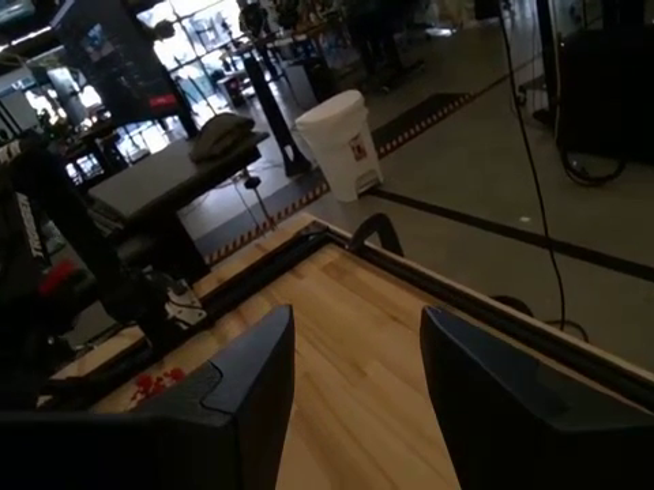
farther one between point (548, 26) and point (29, 55) = point (29, 55)
point (499, 140) range from camera (feet) = 9.5
range to point (318, 323) (feet) = 2.3
